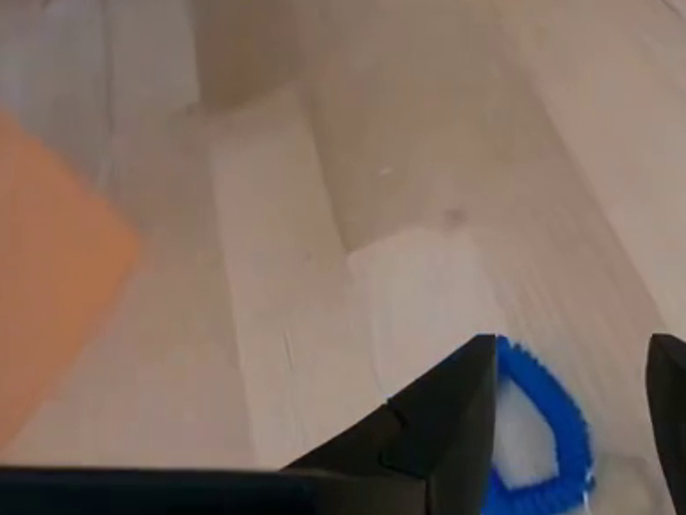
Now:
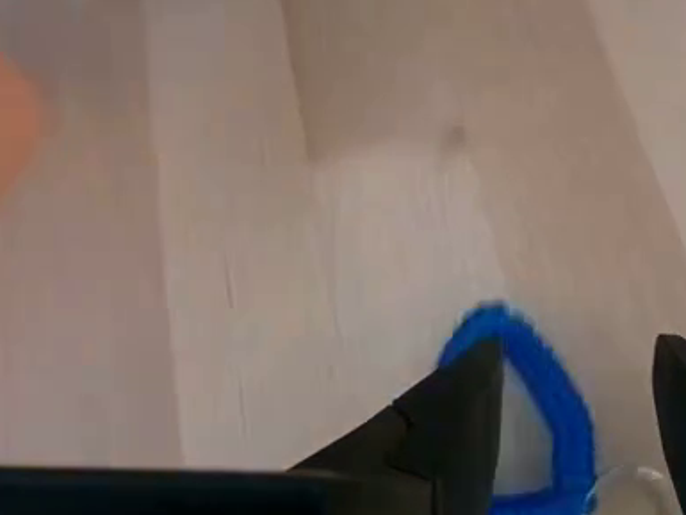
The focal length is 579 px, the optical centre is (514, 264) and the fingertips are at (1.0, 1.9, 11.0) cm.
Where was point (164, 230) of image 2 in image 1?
[235, 316]
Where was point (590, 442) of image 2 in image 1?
[585, 435]
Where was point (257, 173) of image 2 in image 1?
[304, 264]
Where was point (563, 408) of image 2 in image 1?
[560, 410]
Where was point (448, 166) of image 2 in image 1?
[452, 241]
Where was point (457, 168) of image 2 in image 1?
[460, 242]
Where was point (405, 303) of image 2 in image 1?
[429, 350]
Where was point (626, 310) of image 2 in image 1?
[604, 334]
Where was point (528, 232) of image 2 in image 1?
[520, 284]
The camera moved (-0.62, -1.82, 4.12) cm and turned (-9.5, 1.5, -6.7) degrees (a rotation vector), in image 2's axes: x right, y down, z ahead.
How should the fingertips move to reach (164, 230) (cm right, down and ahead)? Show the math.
Same point in image 1: (235, 316)
Lens distortion: small
Without the rotation = (235, 316) rotated by (9.5, -1.5, 6.7) degrees = (216, 186)
Disparity in x = 216 - 164 = 52 px
Pixels from centre = 216 - 514 = -298 px
Depth = (focal length × move right - pixels from centre × move ahead) / disparity = (579 × (-0.62) - (-298) × 4.12) / 52 = (-358.98 - (-1227.76)) / 52 = 868.78 / 52 = 16.7 cm
Right of the camera = (x - centre x) × depth / focal length = (164 - 514) × 16.7 / 579 = -10.1 cm
Down from the camera = (y - centre y) × depth / focal length = (230 - 264) × 16.7 / 579 = -1.0 cm
From the fingertips = (right, down, depth) - fingertips = (-10.1, -1.0, 16.7) - (1.0, 1.9, 11.0) = (-11.1, -2.9, 5.7) cm
Between the fingers? no
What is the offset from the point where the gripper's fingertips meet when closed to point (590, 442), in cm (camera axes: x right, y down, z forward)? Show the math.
Same point in image 1: (585, 435)
Lens distortion: small
Without the rotation = (585, 435) rotated by (9.5, -1.5, 6.7) degrees = (553, 340)
Disparity in y = 340 - 442 = -102 px
Pixels from centre = 340 - 264 = 76 px
Depth = (focal length × move down - pixels from centre × move ahead) / disparity = (579 × (-1.82) - 76 × 4.12) / (-102) = (-1053.78 - 313.12) / (-102) = -1366.9 / (-102) = 13.4 cm
Right of the camera = (x - centre x) × depth / focal length = (590 - 514) × 13.4 / 579 = 1.8 cm
Down from the camera = (y - centre y) × depth / focal length = (442 - 264) × 13.4 / 579 = 4.1 cm
From the fingertips = (right, down, depth) - fingertips = (1.8, 4.1, 13.4) - (1.0, 1.9, 11.0) = (0.8, 2.2, 2.4) cm
Between the fingers? no
